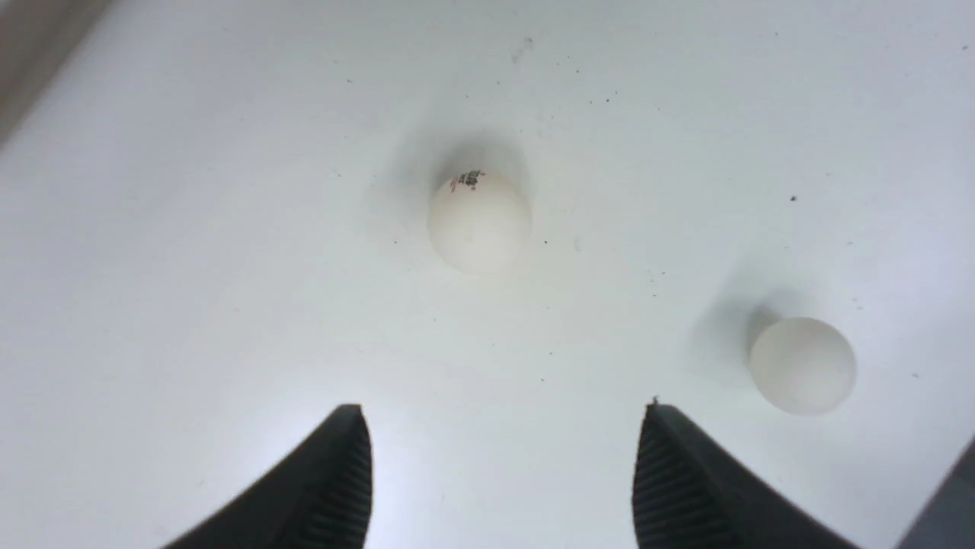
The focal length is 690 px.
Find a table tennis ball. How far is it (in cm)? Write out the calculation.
Location: (800, 363)
Edges: (802, 318), (802, 415)
Size in the image = 415 - 318 = 97 px
True size ~ 3.9 cm
Distance from the camera = focal length * true size / size in the image = 690 * 3.9 / 97 = 27.7 cm
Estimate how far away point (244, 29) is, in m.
0.263
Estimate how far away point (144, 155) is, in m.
0.259
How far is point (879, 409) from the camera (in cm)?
32.2
